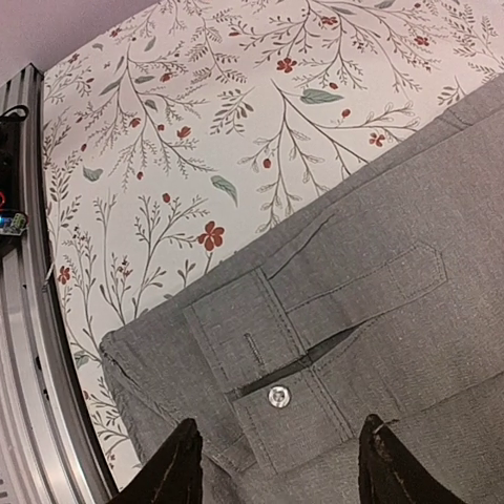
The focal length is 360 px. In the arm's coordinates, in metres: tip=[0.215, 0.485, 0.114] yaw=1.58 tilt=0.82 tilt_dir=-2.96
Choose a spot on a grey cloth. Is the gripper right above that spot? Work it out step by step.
Grey cloth: pixel (433, 298)
Where the gripper would land: (313, 407)
Offset right in the image ≈ 0.074 m
Offset up in the image ≈ 0.056 m
Image right, in the arm's axes = (cos(yaw), sin(yaw)) = (cos(1.58), sin(1.58)) = (-0.009, 1.000)
Image up, in the arm's axes = (-sin(yaw), cos(yaw)) = (-1.000, -0.009)
Move = offset right × image right + offset up × image up = 0.074 × (-0.009, 1.000) + 0.056 × (-1.000, -0.009) = (-0.057, 0.073) m
New position = tip + move = (0.215, 0.485) + (-0.057, 0.073) = (0.158, 0.558) m
Length of the move = √((-0.057)² + 0.073²) = 0.093 m
Lined up (within 0.02 m)? 0.093 ≥ 0.02, so no
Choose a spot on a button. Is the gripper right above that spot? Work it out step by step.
Button: pixel (278, 394)
Where the gripper would land: (313, 407)
Offset right in the image ≈ -0.020 m
Offset up in the image ≈ 0.008 m
Image right, in the arm's axes = (cos(yaw), sin(yaw)) = (cos(1.58), sin(1.58)) = (-0.009, 1.000)
Image up, in the arm's axes = (-sin(yaw), cos(yaw)) = (-1.000, -0.009)
Move = offset right × image right + offset up × image up = -0.020 × (-0.009, 1.000) + 0.008 × (-1.000, -0.009) = (-0.008, -0.020) m
New position = tip + move = (0.215, 0.485) + (-0.008, -0.020) = (0.207, 0.465) m
Length of the move = √((-0.008)² + (-0.020)²) = 0.022 m
Lined up (within 0.02 m)? 0.022 ≥ 0.02, so no
